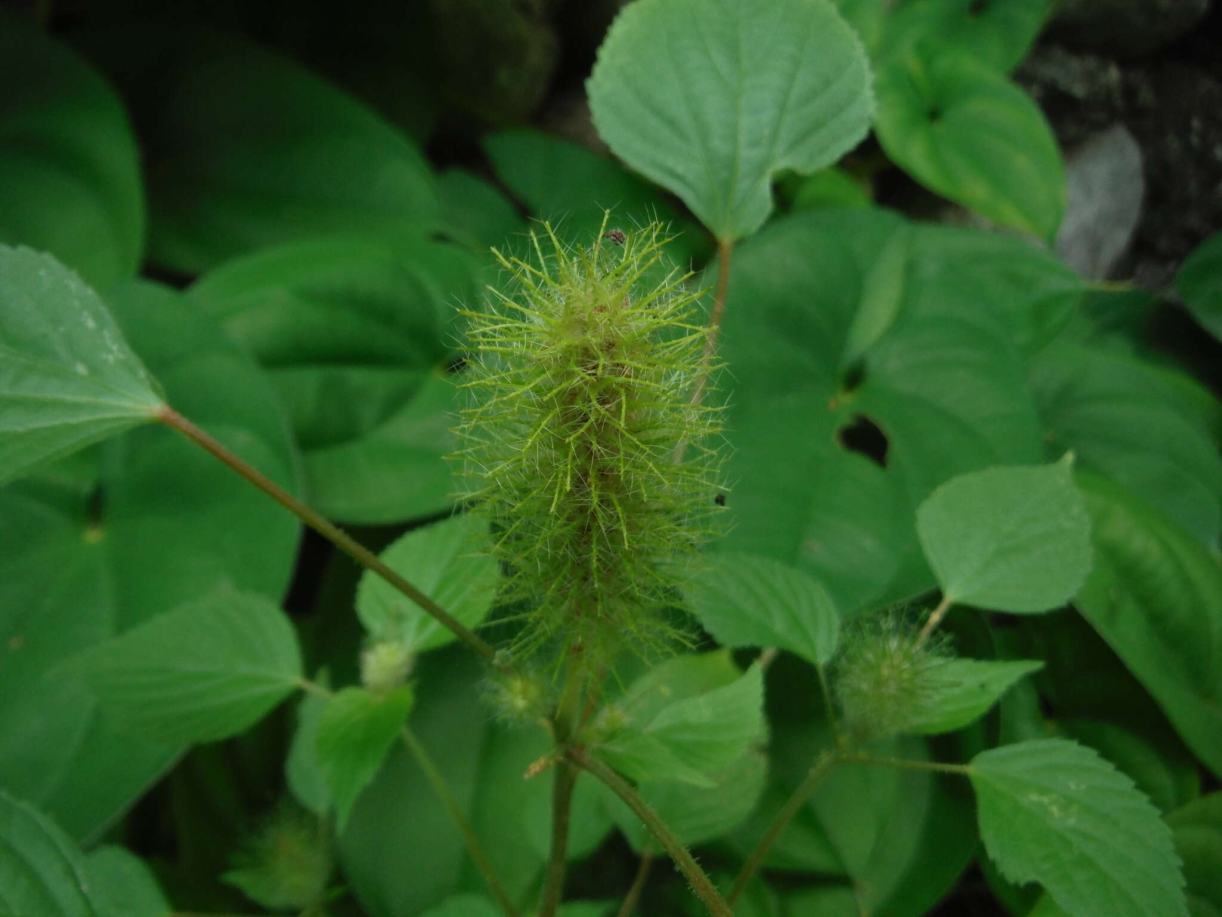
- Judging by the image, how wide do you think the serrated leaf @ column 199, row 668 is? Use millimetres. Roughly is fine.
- Measured across, the serrated leaf @ column 199, row 668 comes to 13 millimetres.
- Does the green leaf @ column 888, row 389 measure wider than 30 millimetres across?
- Yes.
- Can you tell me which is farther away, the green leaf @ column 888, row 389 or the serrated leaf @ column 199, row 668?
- When the green leaf @ column 888, row 389 and the serrated leaf @ column 199, row 668 are compared by camera distance, the farther is the green leaf.
